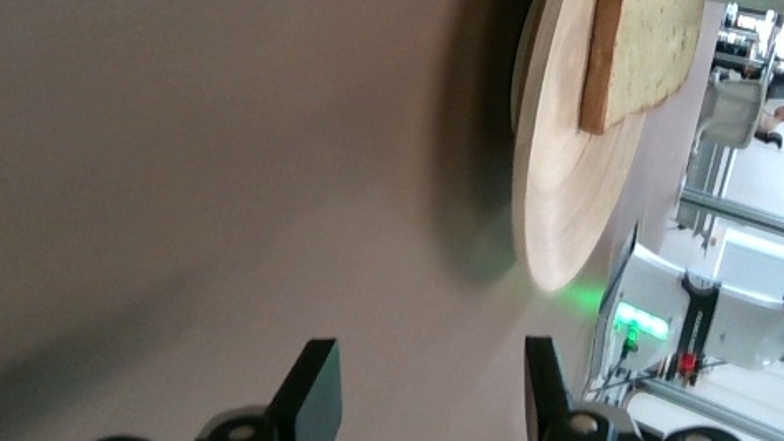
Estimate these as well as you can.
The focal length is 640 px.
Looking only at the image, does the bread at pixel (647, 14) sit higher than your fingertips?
Yes.
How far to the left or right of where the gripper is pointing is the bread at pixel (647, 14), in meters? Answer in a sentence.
With respect to the gripper tips, the lateral displacement of the bread at pixel (647, 14) is 0.128 m right.
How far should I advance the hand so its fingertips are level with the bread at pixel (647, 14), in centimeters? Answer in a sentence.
Counting only the direction the gripper points, the bread at pixel (647, 14) is ahead of the jaw tips by 28.5 cm.
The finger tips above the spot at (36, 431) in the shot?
Yes.
